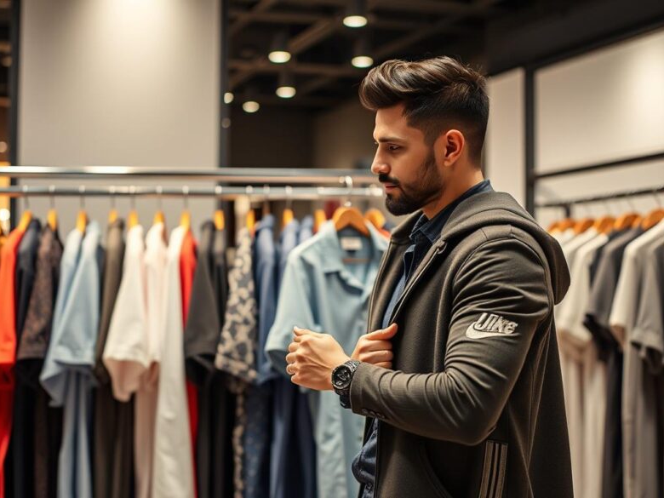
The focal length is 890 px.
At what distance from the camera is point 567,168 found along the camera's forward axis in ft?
15.1

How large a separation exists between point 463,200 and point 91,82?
2.42 meters

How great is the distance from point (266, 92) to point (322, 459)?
5067mm

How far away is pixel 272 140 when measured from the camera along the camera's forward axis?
7638mm

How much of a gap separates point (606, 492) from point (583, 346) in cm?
55

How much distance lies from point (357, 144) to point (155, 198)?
169 inches

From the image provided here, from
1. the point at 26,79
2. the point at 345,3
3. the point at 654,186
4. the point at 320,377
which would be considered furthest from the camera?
the point at 345,3

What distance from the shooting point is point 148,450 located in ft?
9.36

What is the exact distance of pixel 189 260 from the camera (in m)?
2.92

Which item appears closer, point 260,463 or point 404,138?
point 404,138

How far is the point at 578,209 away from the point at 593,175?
28 centimetres

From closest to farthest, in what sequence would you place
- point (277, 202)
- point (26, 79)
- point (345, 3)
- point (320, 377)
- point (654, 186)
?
1. point (320, 377)
2. point (26, 79)
3. point (654, 186)
4. point (345, 3)
5. point (277, 202)

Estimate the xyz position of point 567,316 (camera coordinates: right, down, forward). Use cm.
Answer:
(92, 26, 351)

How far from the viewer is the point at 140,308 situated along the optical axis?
2.78 m

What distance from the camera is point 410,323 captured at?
5.38 ft

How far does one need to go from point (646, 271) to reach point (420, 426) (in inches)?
75.8

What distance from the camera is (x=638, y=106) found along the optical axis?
4.52 meters

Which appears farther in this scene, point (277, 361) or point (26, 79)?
point (26, 79)

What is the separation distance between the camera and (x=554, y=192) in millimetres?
5109

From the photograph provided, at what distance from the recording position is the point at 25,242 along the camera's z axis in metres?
2.84

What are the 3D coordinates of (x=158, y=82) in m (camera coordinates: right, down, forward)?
(-0.74, -0.71, 3.75)

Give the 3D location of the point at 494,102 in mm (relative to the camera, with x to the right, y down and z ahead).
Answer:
(1018, -920, 5619)

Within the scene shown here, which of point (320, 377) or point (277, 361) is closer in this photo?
point (320, 377)
